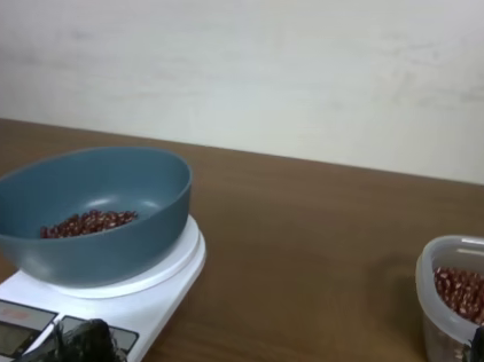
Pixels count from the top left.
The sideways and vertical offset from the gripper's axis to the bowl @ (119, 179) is 188 mm left and 68 mm down.
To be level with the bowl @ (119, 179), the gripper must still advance 299 mm.
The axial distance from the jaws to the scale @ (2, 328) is 148 mm.
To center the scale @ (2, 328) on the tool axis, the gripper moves 227 mm left and 135 mm down.
